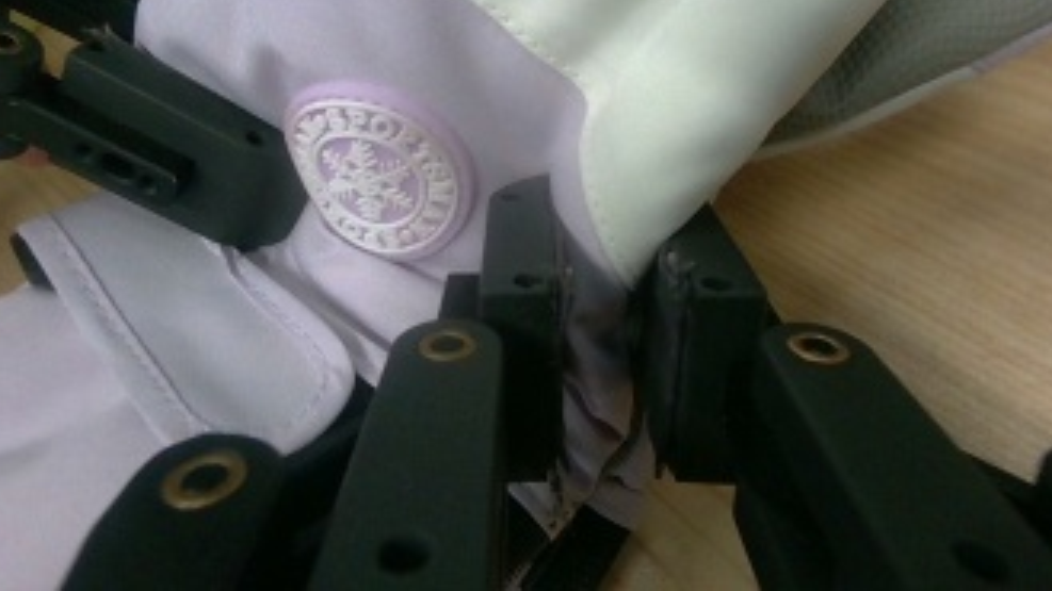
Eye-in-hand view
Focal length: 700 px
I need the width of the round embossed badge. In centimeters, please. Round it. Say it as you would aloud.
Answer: Three centimetres
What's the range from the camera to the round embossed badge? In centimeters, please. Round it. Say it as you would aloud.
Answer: Nine centimetres
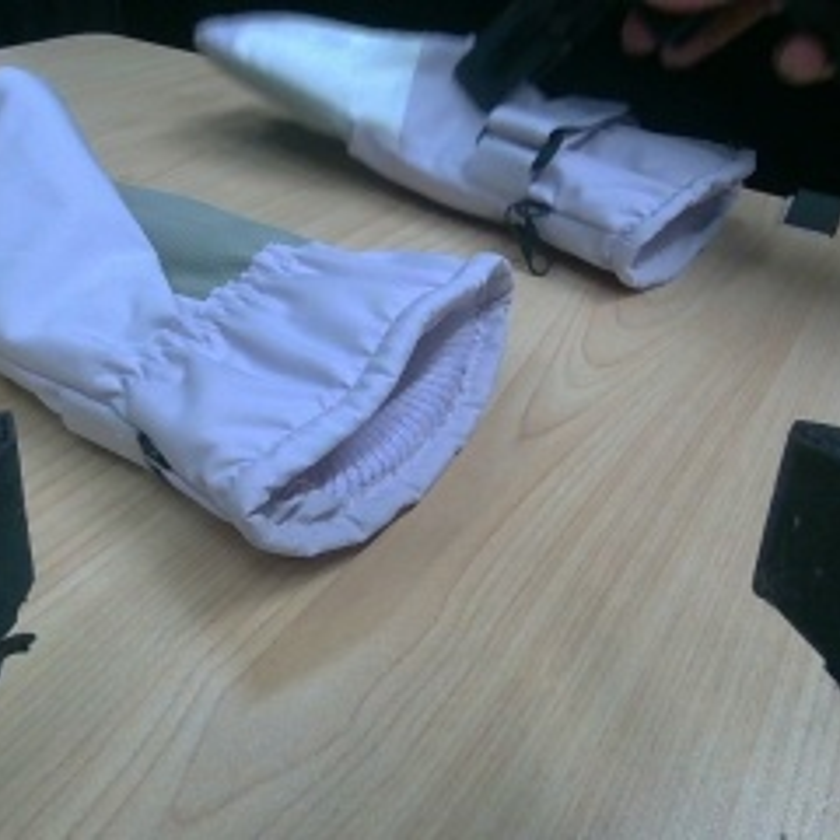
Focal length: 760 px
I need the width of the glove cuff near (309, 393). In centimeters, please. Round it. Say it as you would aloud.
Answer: Seven centimetres
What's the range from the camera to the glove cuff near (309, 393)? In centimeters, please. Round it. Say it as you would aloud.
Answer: Sixteen centimetres
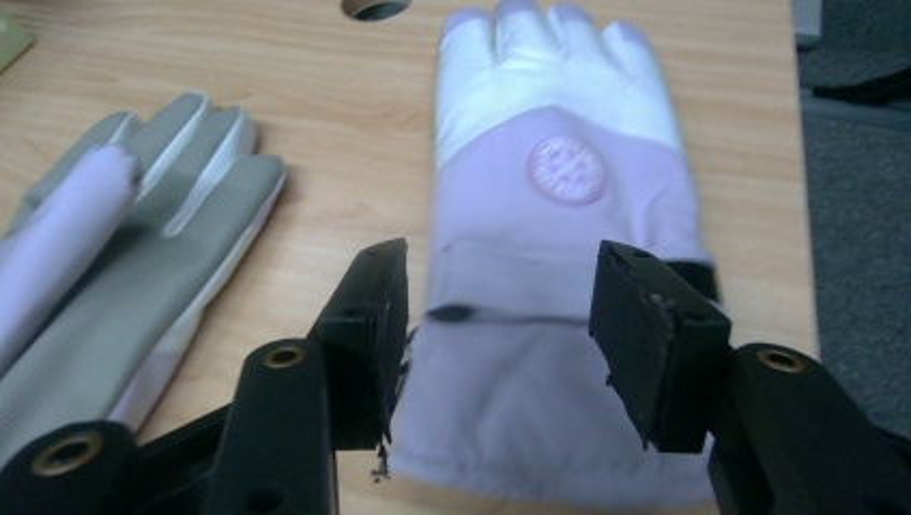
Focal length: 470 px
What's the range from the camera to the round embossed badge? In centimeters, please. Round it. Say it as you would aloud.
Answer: Seventeen centimetres
